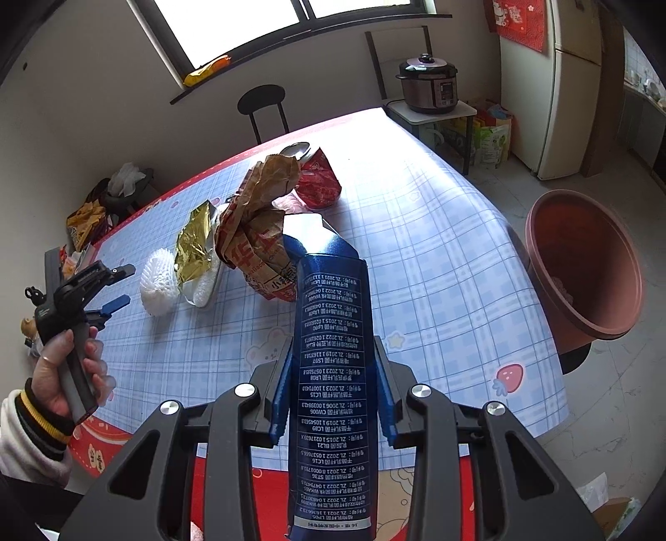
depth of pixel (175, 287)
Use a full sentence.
From the lens, pixel (175, 287) is about 0.363 m away.

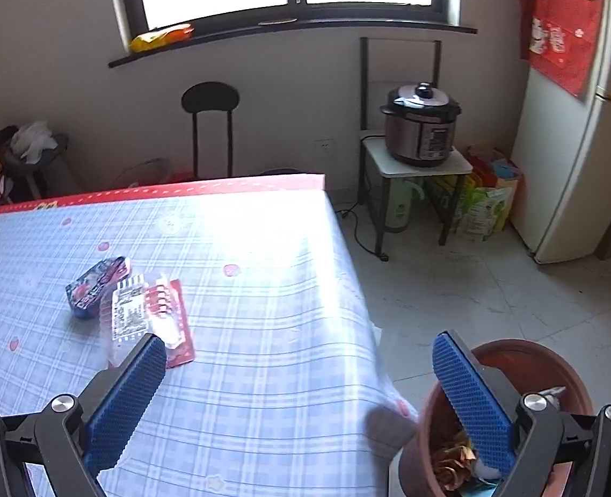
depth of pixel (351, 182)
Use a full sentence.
From the lens, pixel (351, 182) is about 1.631 m away.

